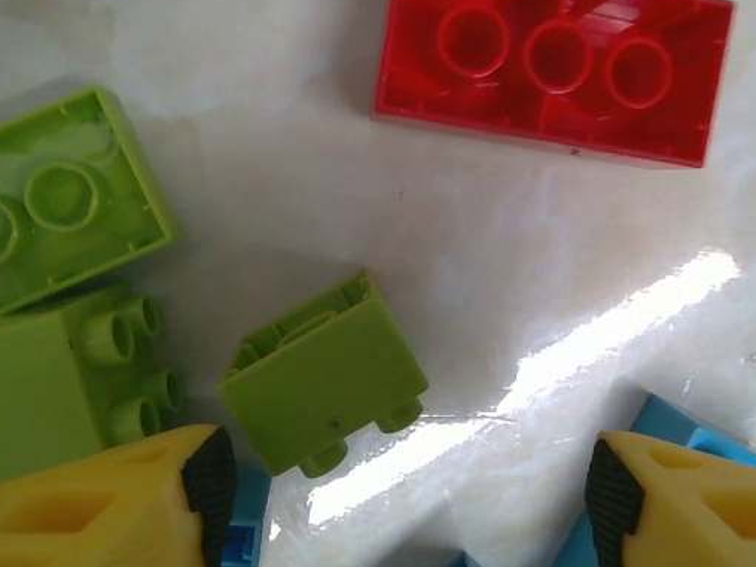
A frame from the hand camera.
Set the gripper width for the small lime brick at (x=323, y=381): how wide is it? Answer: 0.031 metres
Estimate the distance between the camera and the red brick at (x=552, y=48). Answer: 0.111 metres
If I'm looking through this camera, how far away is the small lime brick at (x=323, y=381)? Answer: 0.098 metres
